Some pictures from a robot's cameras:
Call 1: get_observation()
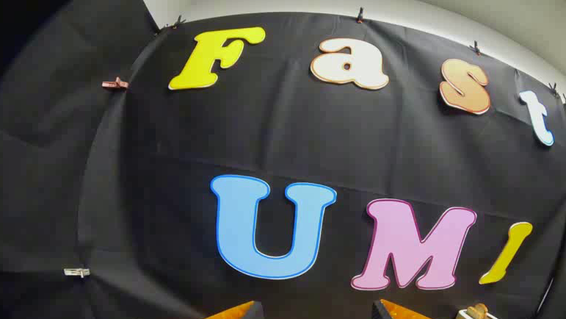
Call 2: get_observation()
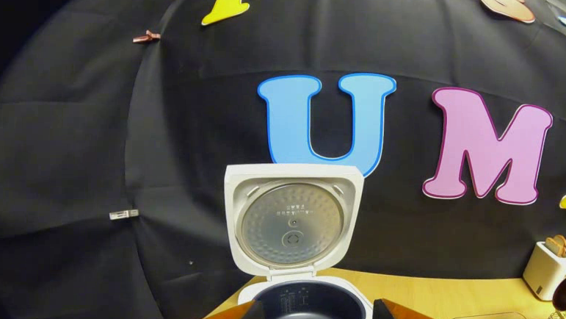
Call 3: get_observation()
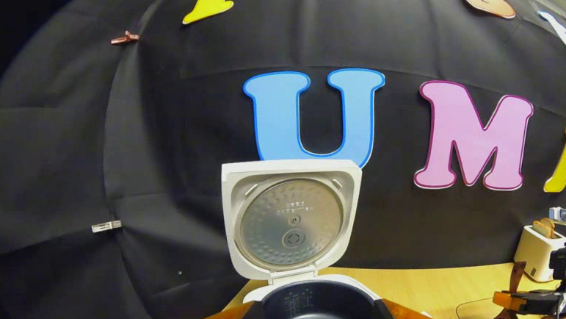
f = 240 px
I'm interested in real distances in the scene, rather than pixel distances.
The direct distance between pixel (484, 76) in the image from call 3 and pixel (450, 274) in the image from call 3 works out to 24.7 inches.
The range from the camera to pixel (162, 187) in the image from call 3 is 26.6 inches.
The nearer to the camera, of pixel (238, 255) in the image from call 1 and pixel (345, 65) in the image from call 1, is pixel (238, 255) in the image from call 1.
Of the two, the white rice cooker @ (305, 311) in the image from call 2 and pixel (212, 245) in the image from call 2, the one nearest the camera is the white rice cooker @ (305, 311) in the image from call 2.
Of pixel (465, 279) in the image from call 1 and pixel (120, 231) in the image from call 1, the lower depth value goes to pixel (465, 279) in the image from call 1.
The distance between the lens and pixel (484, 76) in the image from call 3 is 15.1 inches.
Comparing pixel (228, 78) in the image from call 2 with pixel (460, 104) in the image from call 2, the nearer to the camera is pixel (460, 104) in the image from call 2.
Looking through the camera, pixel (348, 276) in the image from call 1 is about 20.9 inches away.
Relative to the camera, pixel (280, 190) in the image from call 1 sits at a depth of 23.4 inches.
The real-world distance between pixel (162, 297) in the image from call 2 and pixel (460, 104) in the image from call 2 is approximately 42.9 inches.
